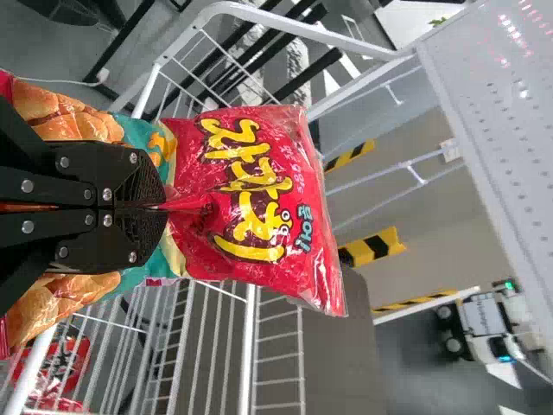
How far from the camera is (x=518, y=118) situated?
0.37 metres

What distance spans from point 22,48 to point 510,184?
1765 millimetres

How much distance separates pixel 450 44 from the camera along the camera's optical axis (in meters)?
0.49

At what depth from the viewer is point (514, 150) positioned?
1.168ft

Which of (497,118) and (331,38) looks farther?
(331,38)

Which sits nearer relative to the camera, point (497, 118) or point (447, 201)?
point (497, 118)

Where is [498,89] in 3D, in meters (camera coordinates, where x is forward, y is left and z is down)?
(0.403, -0.260, -0.139)

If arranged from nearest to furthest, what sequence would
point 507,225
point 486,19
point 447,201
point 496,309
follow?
point 507,225
point 486,19
point 447,201
point 496,309

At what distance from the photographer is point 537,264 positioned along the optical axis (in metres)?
0.30

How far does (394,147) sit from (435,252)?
0.60 meters

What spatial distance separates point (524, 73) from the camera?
0.39 metres

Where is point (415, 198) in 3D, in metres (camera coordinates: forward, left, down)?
(1.601, -0.634, -0.034)

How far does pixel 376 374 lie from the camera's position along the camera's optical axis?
1072mm

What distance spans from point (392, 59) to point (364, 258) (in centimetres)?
125.3

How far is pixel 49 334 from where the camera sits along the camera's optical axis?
1.005ft

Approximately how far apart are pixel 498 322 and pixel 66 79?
435.6cm

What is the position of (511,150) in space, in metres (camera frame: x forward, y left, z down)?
(0.358, -0.245, -0.058)

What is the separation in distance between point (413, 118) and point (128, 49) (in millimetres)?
1595

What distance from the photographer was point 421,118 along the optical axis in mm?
1808

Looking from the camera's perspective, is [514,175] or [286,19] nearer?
[514,175]

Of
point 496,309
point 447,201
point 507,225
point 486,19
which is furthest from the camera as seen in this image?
point 496,309

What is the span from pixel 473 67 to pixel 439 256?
138.6cm

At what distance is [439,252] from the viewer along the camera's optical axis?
162.7 cm
